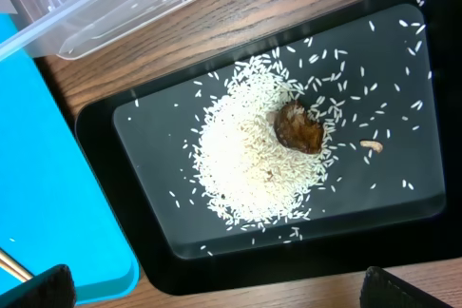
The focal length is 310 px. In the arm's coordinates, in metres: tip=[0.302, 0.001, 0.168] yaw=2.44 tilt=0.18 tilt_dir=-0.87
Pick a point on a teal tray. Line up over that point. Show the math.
Teal tray: pixel (6, 170)
Going straight down, the gripper lands at: (254, 132)
Error right in the image ≈ -0.255 m
Error up in the image ≈ -0.057 m
Image right, in the arm's axes = (cos(yaw), sin(yaw)) = (cos(2.44), sin(2.44)) = (-0.764, 0.645)
Image up, in the arm's axes = (-sin(yaw), cos(yaw)) = (-0.645, -0.764)
Move = error right × image right + error up × image up = -0.255 × (-0.764, 0.645) + (-0.057) × (-0.645, -0.764) = (0.232, -0.121) m
Goal = tip + move = (0.302, 0.001) + (0.232, -0.121) = (0.534, -0.120) m
Distance to move = √(0.232² + (-0.121)²) = 0.262 m
Lined up already (within 0.02 m)? 0.262 ≥ 0.02, so no
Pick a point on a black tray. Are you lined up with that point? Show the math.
Black tray: pixel (401, 228)
Going straight down, the gripper lands at: (254, 132)
Error right in the image ≈ 0.127 m
Error up in the image ≈ -0.075 m
Image right, in the arm's axes = (cos(yaw), sin(yaw)) = (cos(2.44), sin(2.44)) = (-0.764, 0.645)
Image up, in the arm's axes = (-sin(yaw), cos(yaw)) = (-0.645, -0.764)
Move = error right × image right + error up × image up = 0.127 × (-0.764, 0.645) + (-0.075) × (-0.645, -0.764) = (-0.049, 0.139) m
Goal = tip + move = (0.302, 0.001) + (-0.049, 0.139) = (0.253, 0.140) m
Distance to move = √((-0.049)² + 0.139²) = 0.147 m
Lined up (within 0.02 m)? 0.147 ≥ 0.02, so no
